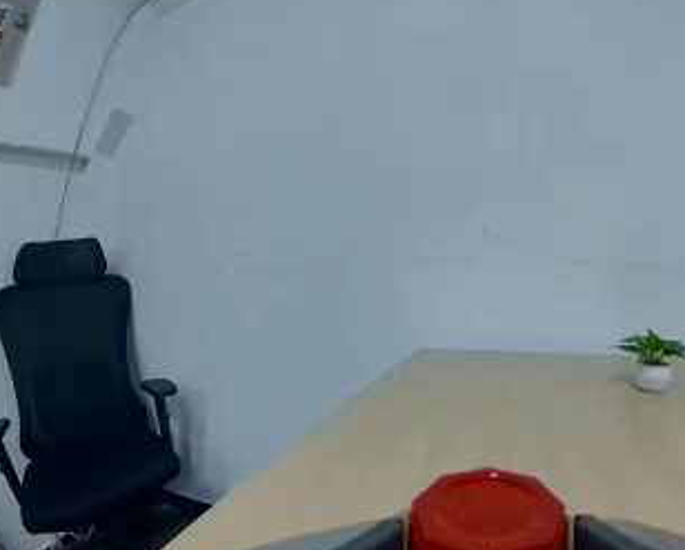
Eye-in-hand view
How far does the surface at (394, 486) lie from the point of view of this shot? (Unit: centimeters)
It's roughly 23.3 cm from the lens.
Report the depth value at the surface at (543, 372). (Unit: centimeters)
The depth is 49.1 cm.
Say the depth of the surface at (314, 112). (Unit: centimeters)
That's 97.9 cm.
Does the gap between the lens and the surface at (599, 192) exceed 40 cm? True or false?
True.
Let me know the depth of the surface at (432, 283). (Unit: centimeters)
Looks like 80.5 cm.
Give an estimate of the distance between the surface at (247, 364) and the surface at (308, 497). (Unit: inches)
Approximately 34.7 in.
